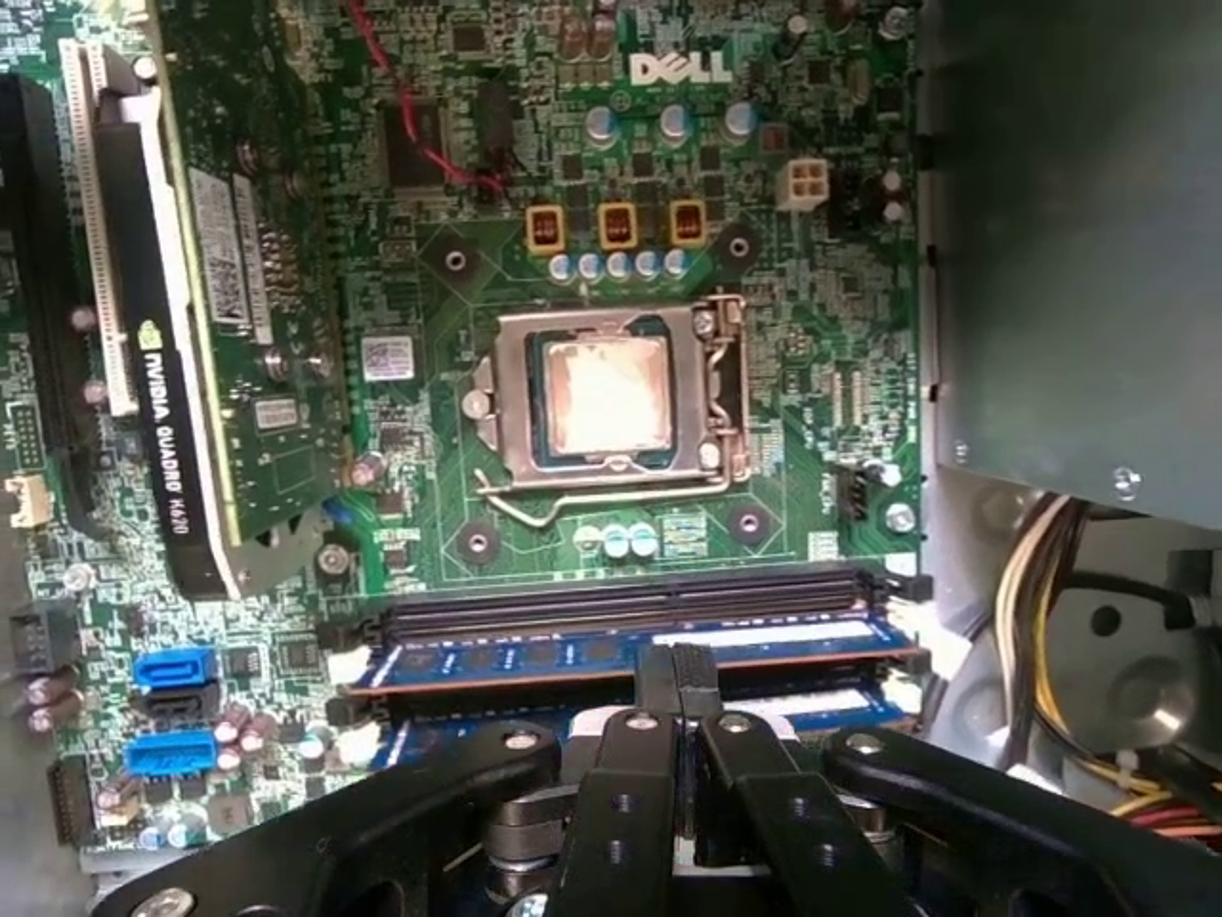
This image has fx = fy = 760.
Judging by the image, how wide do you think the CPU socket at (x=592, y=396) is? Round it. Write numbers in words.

five centimetres

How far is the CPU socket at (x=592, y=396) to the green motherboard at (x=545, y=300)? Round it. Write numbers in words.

three centimetres

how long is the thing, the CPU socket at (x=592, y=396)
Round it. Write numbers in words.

eight centimetres

